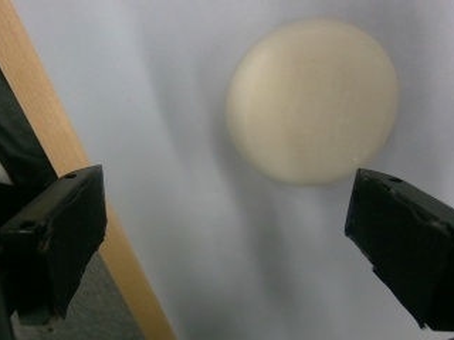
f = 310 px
Prompt: How wide is the soap where the fingers would close on it? (in metres) Roughly is fine.
Response: 0.06 metres

